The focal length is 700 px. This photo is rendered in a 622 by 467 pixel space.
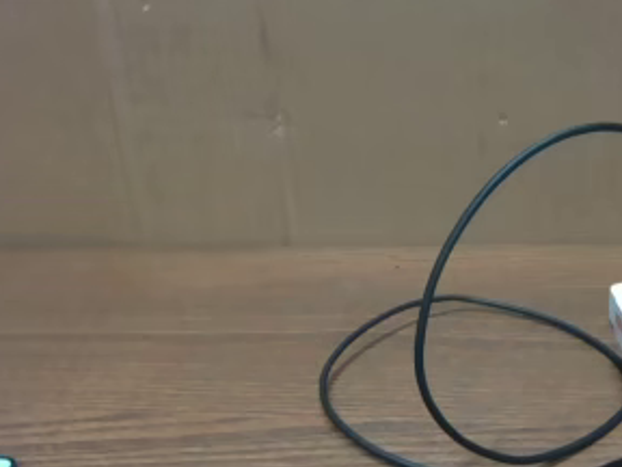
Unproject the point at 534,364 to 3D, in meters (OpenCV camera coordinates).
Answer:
(0.144, 0.084, 0.435)

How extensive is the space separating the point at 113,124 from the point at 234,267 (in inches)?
6.67

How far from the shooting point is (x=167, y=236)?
0.687 m

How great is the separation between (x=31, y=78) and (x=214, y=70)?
0.567 feet

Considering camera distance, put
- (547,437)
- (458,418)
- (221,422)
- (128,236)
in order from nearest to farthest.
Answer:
(547,437) → (458,418) → (221,422) → (128,236)

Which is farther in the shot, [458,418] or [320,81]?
[320,81]

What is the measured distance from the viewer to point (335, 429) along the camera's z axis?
0.401 m

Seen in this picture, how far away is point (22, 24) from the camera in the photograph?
638 millimetres

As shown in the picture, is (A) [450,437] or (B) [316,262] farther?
(B) [316,262]

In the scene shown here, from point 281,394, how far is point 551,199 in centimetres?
29.7

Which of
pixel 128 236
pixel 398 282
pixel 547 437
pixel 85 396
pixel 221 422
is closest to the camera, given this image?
pixel 547 437

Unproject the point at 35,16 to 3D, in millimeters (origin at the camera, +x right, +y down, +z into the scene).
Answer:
(-233, -185, 633)

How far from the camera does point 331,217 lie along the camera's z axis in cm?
63.9

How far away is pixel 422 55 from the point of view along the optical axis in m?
0.567

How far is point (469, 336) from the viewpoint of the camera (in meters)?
0.475

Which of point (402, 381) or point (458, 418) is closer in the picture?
point (458, 418)

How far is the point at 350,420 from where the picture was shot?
40.8 cm

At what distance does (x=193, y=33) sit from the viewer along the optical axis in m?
0.605

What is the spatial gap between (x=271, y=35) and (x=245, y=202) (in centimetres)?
15.1

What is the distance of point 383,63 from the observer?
22.69 inches

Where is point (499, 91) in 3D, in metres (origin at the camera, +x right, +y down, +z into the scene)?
(0.154, -0.115, 0.563)

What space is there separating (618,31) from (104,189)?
1.543 ft

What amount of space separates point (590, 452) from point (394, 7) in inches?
14.46
